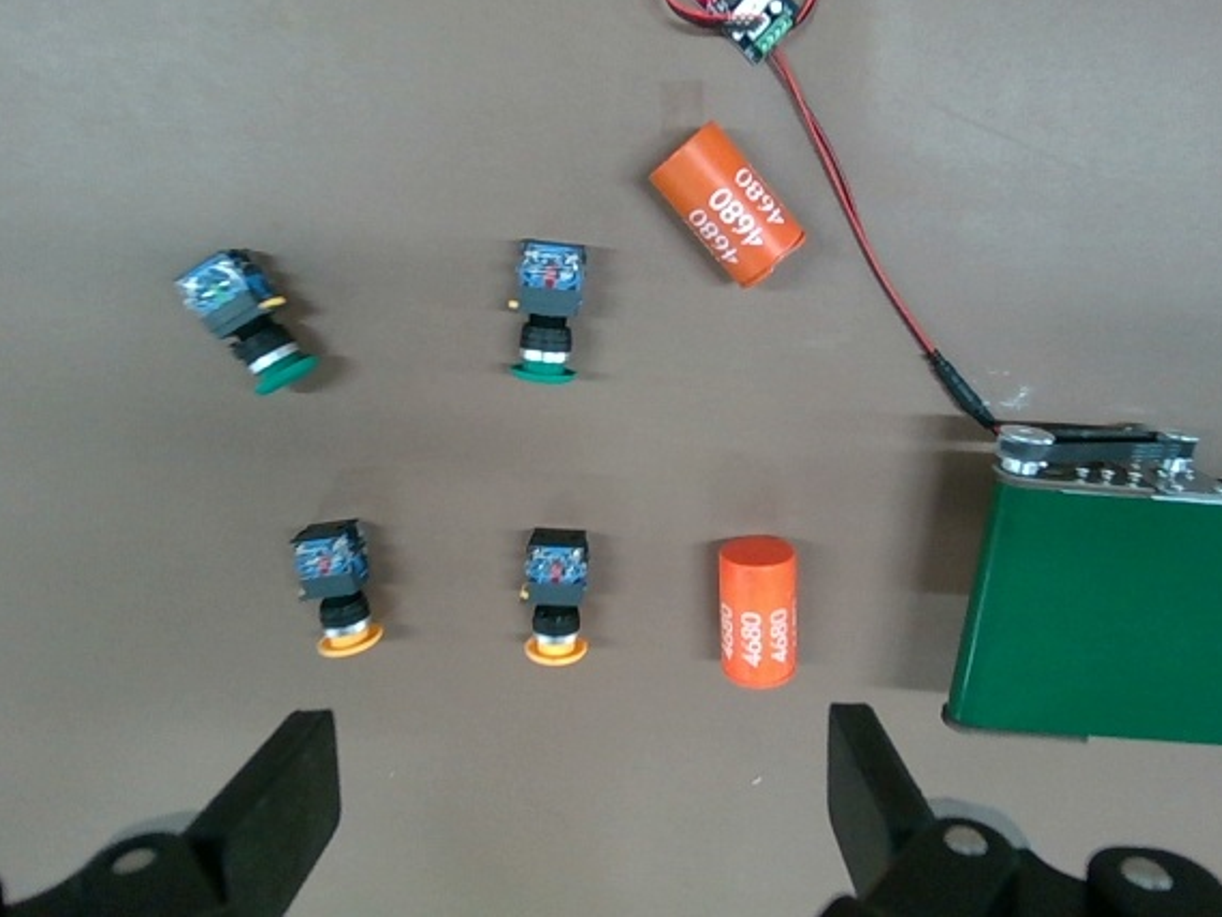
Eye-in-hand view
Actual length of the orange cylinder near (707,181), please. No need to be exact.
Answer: 0.08 m.
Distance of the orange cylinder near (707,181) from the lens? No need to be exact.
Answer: 0.42 m.
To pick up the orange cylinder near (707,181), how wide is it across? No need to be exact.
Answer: 0.04 m.
